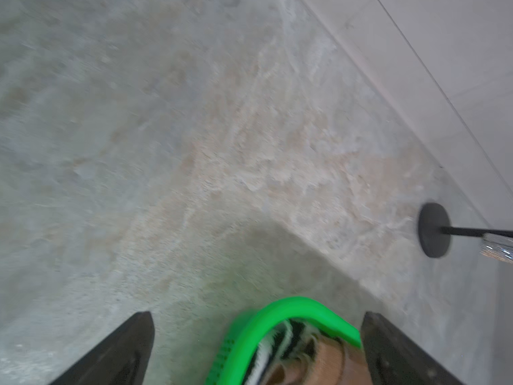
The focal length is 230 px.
The off-center distance of the basket near (252, 323) from the gripper centerline is 0.3 inches left.
The remaining forward travel before the fingers are even with the basket near (252, 323) is 2.9 inches.
